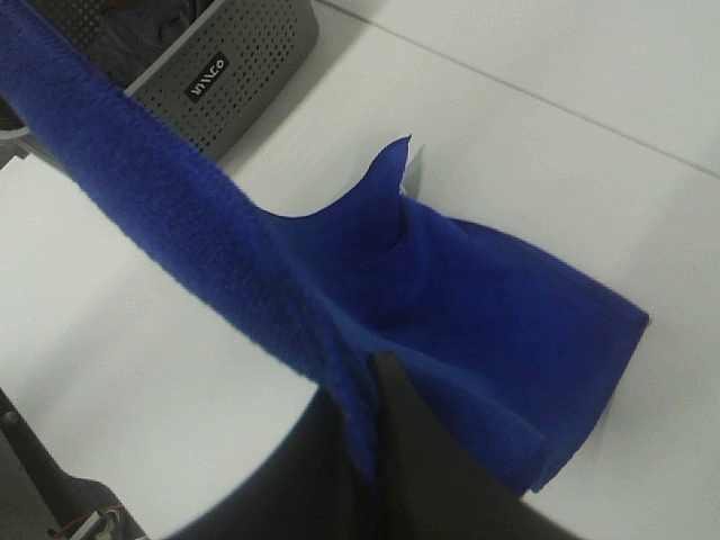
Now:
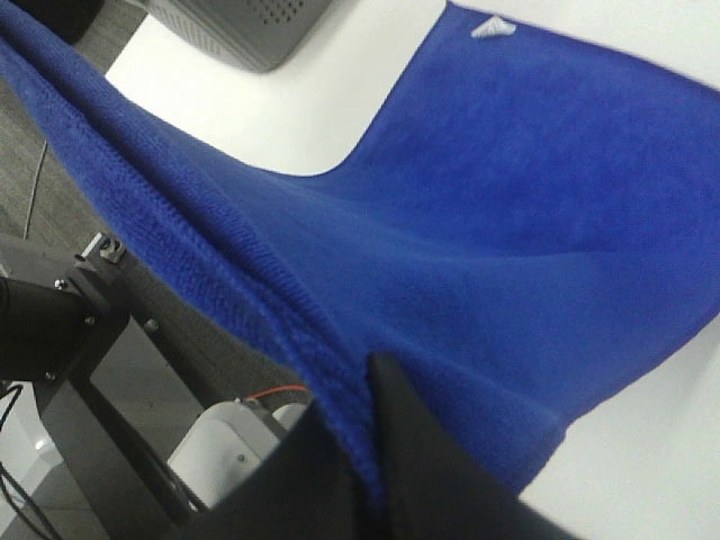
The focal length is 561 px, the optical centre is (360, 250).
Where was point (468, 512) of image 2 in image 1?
on the gripper
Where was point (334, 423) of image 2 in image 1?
on the gripper
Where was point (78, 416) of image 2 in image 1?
out of view
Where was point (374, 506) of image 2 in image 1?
on the gripper
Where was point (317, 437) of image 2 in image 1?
on the gripper
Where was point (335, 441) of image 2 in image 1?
on the gripper
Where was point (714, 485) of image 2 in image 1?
out of view
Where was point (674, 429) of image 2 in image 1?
out of view
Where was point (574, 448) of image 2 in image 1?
out of view
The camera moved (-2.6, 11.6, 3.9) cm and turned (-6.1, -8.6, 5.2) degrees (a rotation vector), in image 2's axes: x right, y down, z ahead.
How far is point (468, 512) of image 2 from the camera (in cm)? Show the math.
Match in image 1: it moves with the camera, so can't triangulate
Depth ≈ 6.5 cm
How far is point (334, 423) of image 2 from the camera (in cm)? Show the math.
Match in image 1: it moves with the camera, so can't triangulate
Depth ≈ 8.8 cm
